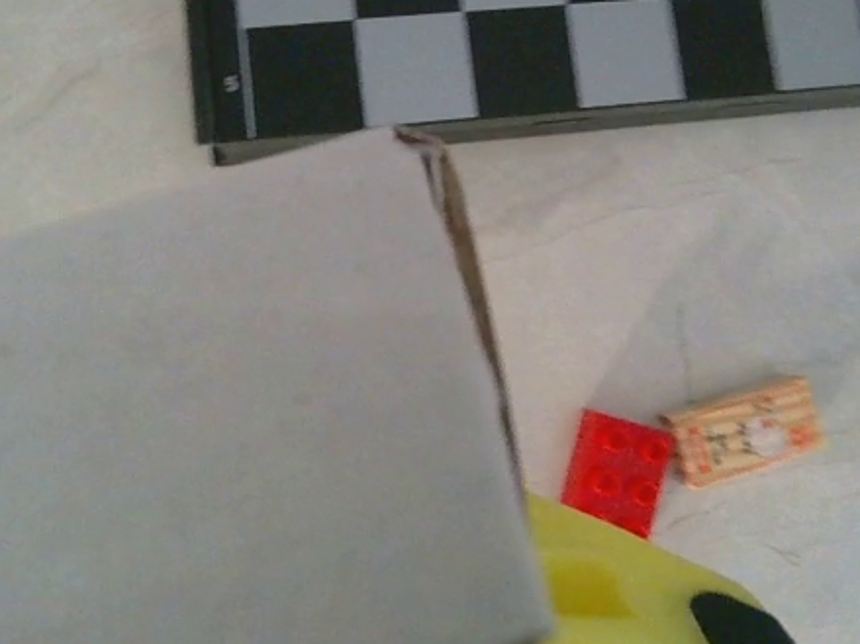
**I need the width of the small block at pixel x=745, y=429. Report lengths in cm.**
3.1 centimetres

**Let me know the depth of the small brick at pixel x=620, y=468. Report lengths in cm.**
29.1 centimetres

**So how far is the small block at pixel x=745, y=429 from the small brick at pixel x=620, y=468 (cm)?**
5.6 centimetres

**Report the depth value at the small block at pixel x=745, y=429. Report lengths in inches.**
12.0 inches

